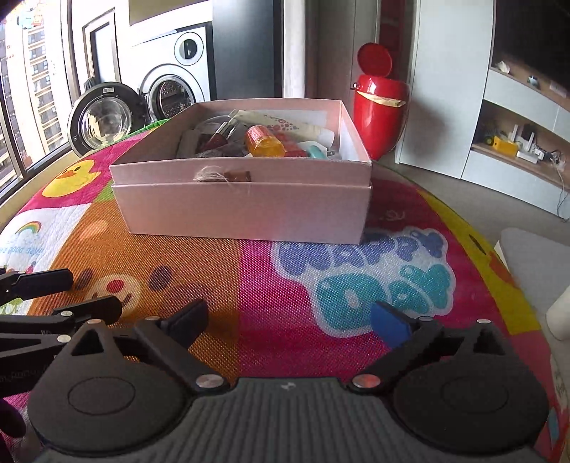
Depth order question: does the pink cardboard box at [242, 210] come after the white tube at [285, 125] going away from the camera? Nope
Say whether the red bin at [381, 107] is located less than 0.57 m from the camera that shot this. Nope
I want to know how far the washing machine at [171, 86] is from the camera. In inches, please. 48.9 in
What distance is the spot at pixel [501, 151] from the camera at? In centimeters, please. 123.7 cm
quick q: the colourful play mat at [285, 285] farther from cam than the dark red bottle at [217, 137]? Nope
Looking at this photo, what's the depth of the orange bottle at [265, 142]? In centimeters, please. 23.5 cm
